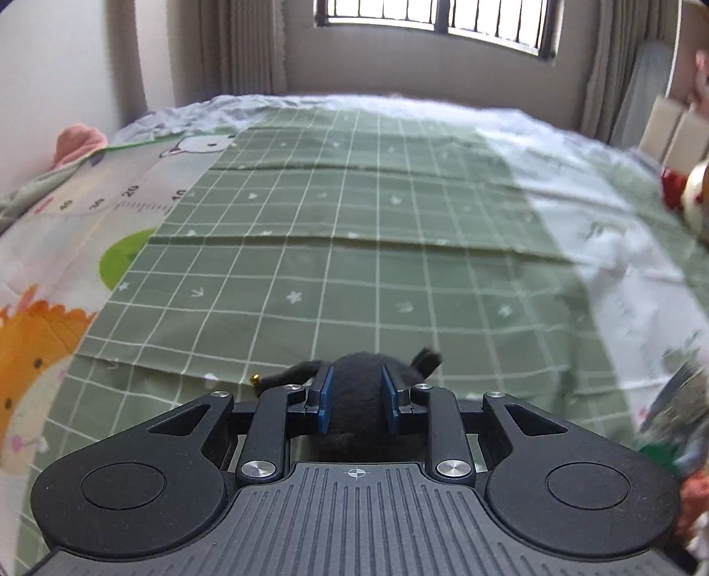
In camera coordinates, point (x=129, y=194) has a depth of 427 millimetres.
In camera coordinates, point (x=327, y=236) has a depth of 367 millimetres.
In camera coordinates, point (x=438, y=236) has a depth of 381 millimetres.
